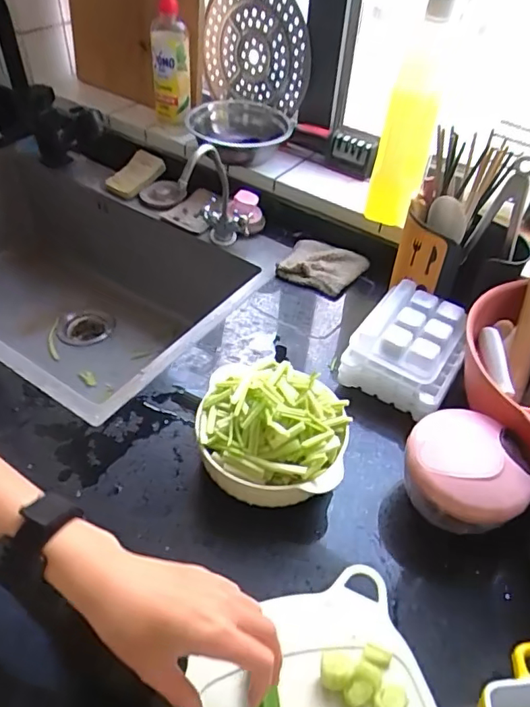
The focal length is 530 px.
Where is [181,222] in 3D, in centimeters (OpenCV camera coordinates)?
(-14.5, -22.9, 92.0)

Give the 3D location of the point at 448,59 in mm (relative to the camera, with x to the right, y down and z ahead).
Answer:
(212, -340, 608)

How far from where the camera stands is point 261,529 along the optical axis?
542mm

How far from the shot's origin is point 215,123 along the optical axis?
1.01 meters

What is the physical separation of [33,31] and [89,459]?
1.01 meters

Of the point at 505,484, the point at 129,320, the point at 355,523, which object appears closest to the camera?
the point at 505,484

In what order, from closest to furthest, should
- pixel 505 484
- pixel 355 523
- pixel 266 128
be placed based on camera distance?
pixel 505 484
pixel 355 523
pixel 266 128

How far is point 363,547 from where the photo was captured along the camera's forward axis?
1.734 feet

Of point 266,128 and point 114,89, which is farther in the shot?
point 114,89

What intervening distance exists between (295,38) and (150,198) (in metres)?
0.37

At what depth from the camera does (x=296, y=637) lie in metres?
0.47

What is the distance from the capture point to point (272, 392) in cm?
53.7

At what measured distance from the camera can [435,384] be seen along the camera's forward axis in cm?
62.2

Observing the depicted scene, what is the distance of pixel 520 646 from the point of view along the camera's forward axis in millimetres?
440

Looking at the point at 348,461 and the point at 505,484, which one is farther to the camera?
the point at 348,461

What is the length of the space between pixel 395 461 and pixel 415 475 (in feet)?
0.34

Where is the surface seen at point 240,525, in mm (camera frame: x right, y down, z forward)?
(-25, 177, 544)

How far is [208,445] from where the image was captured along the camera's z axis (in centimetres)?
53.6

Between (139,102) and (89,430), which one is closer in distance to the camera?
(89,430)

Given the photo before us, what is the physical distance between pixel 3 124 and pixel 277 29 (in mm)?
665

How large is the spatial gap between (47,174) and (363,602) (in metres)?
1.00

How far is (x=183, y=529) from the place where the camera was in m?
0.53

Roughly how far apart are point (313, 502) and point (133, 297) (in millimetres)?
682
